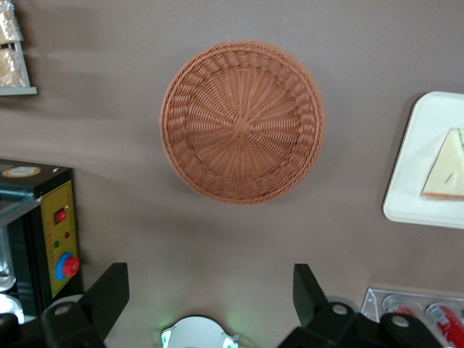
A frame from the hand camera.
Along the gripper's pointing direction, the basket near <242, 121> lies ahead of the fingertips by 0.397 m.
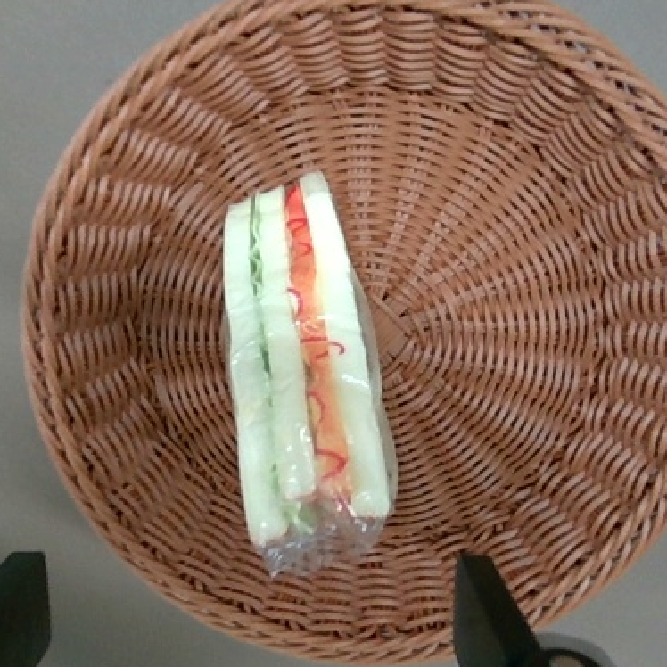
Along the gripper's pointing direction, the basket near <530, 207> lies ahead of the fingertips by 0.162 m.
